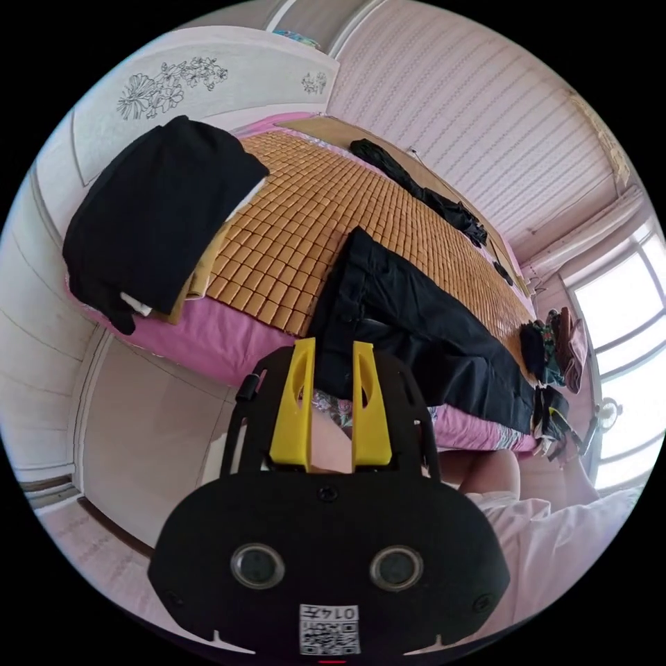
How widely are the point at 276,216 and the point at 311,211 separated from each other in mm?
104

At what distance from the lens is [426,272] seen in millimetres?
552

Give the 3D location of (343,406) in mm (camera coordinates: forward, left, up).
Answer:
(338, -13, -118)

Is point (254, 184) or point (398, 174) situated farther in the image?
point (398, 174)

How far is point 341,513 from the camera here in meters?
0.041

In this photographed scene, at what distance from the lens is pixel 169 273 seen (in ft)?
0.572

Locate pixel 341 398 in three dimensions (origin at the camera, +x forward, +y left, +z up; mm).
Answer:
(334, -10, -103)

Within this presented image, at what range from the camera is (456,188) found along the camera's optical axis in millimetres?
1375

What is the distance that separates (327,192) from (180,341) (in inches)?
22.55

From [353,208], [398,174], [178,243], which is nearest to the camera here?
[178,243]

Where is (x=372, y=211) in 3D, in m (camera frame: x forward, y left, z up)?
(0.554, -0.119, 0.422)

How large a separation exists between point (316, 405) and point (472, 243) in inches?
47.04

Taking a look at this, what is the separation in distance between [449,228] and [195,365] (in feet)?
3.785

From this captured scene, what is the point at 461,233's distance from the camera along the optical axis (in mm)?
862

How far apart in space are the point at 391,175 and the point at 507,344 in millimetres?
994

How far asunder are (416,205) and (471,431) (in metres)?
0.940

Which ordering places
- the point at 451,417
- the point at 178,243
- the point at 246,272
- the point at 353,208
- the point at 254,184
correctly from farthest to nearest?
the point at 353,208
the point at 451,417
the point at 246,272
the point at 254,184
the point at 178,243

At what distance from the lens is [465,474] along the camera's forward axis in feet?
1.793

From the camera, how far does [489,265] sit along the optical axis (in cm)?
90.0

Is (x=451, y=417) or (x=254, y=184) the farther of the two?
(x=451, y=417)

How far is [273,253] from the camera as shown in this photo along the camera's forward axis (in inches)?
14.37

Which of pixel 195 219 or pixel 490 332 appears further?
pixel 490 332

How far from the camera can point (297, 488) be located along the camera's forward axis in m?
0.047
